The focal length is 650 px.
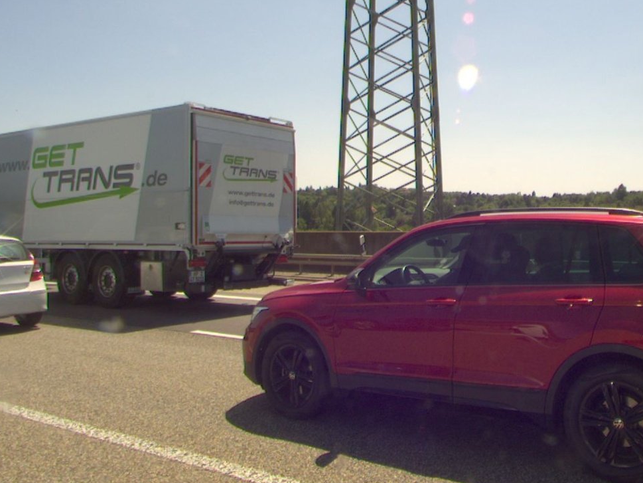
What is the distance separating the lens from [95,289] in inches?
564

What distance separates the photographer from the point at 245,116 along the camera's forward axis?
12.8 metres

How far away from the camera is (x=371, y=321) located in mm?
4840

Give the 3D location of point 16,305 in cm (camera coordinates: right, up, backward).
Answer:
(-449, -93, -1080)

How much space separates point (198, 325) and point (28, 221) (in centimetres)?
674

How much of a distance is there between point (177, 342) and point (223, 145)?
414cm

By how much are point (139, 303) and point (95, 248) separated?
1441 mm

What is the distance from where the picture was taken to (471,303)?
4.31 meters

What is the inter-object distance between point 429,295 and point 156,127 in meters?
9.10

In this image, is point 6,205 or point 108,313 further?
point 6,205

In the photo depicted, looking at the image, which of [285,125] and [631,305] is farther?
[285,125]

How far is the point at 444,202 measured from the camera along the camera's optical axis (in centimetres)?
5146

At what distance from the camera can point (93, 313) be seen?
12784 mm

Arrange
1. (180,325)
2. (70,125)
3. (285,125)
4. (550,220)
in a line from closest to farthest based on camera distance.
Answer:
(550,220) → (180,325) → (285,125) → (70,125)

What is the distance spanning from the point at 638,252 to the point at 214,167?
368 inches

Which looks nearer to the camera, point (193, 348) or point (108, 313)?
point (193, 348)

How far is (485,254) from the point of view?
4.43 meters

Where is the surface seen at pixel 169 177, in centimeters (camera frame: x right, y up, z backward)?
(-270, 114, -1257)

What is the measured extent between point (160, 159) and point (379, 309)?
8.70 meters

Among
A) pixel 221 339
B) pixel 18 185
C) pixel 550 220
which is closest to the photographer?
pixel 550 220

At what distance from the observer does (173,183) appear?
12.4 metres

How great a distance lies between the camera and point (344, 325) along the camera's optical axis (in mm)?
5014

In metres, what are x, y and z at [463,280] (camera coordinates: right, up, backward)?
(0.97, -0.26, -4.34)
